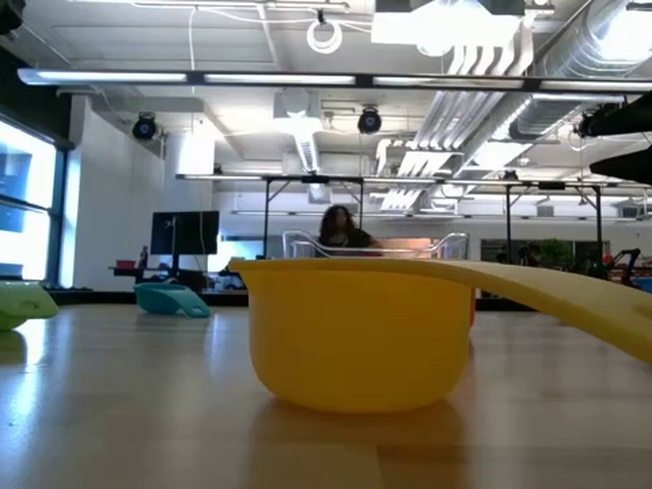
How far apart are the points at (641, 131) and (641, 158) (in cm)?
6.0
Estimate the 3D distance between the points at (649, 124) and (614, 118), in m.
0.03
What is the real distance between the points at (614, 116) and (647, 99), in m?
0.03
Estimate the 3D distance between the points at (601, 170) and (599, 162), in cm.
1.2
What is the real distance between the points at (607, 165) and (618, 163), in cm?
1.0
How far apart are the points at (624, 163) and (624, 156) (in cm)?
1.0
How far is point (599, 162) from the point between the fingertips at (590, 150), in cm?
2.4
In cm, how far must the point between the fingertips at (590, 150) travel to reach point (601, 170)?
2.5
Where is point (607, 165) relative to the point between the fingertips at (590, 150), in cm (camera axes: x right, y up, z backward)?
2.2, -1.3, -0.8
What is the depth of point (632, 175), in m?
0.43
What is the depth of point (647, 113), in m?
0.39
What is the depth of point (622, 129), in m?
0.40
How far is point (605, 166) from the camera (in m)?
0.44
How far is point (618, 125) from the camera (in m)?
0.40
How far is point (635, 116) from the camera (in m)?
0.39
